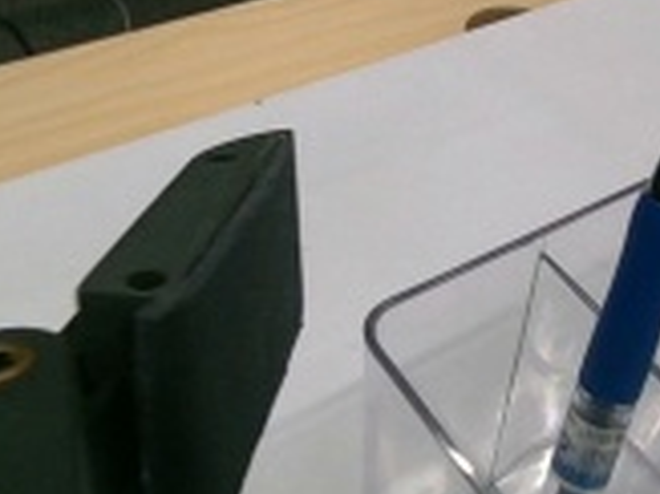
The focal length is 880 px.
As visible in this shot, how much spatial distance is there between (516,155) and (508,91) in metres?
0.041

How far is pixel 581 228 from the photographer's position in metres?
0.176

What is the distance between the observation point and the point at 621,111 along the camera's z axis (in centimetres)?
35.4

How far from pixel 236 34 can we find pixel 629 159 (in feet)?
0.645

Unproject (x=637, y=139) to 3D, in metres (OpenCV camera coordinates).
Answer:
(0.125, -0.044, 0.342)

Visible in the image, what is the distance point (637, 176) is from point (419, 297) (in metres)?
0.200

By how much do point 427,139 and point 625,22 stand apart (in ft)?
0.442

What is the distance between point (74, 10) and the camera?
1.499m

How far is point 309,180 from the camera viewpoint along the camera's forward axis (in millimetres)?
328

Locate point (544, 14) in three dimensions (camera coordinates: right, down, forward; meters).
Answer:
(0.102, -0.111, 0.402)

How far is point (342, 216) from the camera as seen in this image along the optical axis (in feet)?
1.035

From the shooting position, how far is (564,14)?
0.402 metres

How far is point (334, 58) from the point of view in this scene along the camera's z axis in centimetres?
41.2

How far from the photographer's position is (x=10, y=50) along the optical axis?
142.4 centimetres

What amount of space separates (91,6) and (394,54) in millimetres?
1209

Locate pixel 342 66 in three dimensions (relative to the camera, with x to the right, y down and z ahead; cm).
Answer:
(0.7, -8.3, 40.7)

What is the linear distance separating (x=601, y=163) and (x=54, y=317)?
0.656 ft

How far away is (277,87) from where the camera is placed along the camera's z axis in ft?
1.304
